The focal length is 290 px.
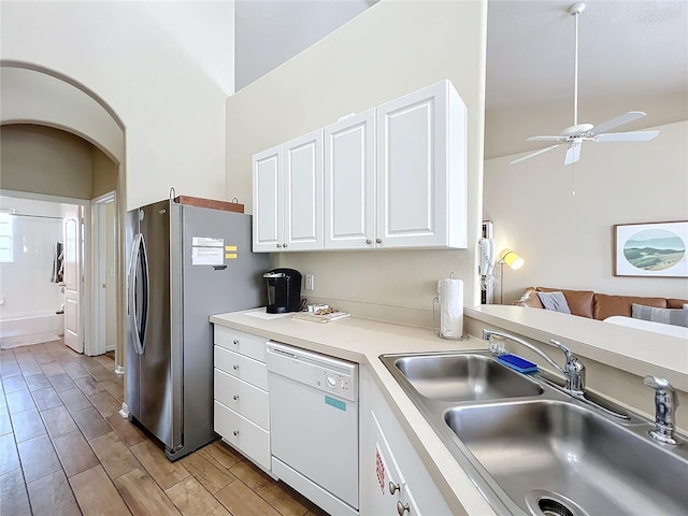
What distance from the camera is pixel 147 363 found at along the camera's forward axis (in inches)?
82.7

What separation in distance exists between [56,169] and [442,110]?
4.94 meters

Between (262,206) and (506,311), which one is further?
(262,206)

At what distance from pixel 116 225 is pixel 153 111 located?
56.2 inches

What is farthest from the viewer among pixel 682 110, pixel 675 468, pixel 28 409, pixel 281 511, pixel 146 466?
pixel 682 110

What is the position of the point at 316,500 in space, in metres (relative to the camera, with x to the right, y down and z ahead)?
(-0.14, 1.23, 1.47)

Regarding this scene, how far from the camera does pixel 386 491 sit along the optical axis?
0.97 meters

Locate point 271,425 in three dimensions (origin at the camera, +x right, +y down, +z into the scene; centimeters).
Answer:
(-42, 97, 168)

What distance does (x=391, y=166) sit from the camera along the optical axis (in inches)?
61.6

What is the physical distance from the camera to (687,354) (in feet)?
2.56

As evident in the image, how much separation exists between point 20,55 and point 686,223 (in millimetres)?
6651

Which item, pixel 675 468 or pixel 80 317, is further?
pixel 80 317

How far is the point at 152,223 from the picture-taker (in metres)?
2.04

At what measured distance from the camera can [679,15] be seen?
266 centimetres

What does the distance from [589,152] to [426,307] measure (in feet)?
14.1

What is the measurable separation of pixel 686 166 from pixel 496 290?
274cm

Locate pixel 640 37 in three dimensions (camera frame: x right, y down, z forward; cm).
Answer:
(297, -221, 291)

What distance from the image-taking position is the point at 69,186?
3938mm

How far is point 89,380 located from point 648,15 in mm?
6587

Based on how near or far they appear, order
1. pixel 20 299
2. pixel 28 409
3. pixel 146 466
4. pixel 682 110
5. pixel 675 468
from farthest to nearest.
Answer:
pixel 20 299 > pixel 682 110 > pixel 28 409 > pixel 146 466 > pixel 675 468

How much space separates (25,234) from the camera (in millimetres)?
5316

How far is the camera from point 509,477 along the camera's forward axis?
2.43 ft

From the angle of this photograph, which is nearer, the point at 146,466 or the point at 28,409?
the point at 146,466
